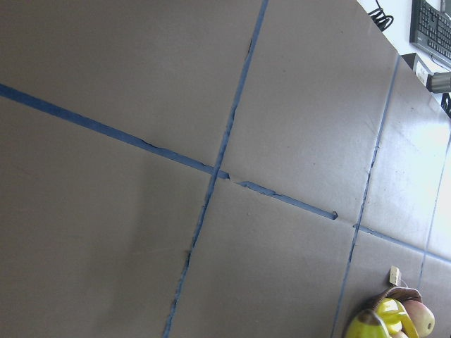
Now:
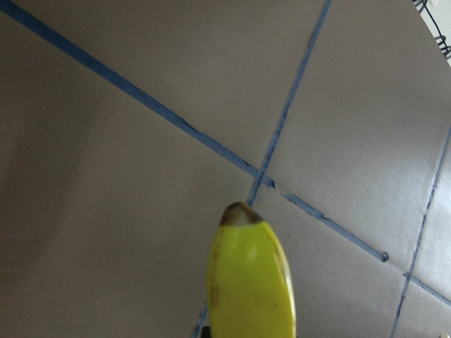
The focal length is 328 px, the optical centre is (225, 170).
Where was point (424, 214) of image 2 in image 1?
[369, 173]
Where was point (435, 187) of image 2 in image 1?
[377, 148]
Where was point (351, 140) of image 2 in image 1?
[295, 124]
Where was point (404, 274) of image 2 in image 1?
[354, 225]
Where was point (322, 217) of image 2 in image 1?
[274, 194]
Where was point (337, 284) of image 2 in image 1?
[293, 245]
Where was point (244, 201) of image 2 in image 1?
[204, 195]
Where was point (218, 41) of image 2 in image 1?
[163, 65]
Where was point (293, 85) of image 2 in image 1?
[236, 88]
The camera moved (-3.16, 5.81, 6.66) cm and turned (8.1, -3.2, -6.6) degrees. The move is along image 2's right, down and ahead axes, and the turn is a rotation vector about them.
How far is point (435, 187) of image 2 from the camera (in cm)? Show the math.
Same point in image 1: (377, 148)
Lens distortion: small
With the camera's turn undone = (377, 148) rotated by (-8.1, 3.2, 6.6) degrees = (399, 214)
Shift in x = 399 − 435 = -36 px
Pixels from centre = 399 − 225 = 174 px
Depth = (focal length × move right − pixels from centre × move ahead) / shift = (328 × (-3.16) − 174 × 6.66) / (-36) = (-1036.48 − 1158.84) / (-36) = -2195.32 / (-36) = 61.0 cm
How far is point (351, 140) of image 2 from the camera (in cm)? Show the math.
Same point in image 1: (295, 124)
Lens distortion: small
With the camera's turn undone = (295, 124) rotated by (-8.1, 3.2, 6.6) degrees = (316, 180)
Shift in y = 180 − 140 = 40 px
Pixels from centre = 180 − 170 = 10 px
Depth = (focal length × move down − pixels from centre × move ahead) / shift = (328 × 5.81 − 10 × 6.66) / 40 = (1905.68 − 66.6) / 40 = 1839.08 / 40 = 46.0 cm
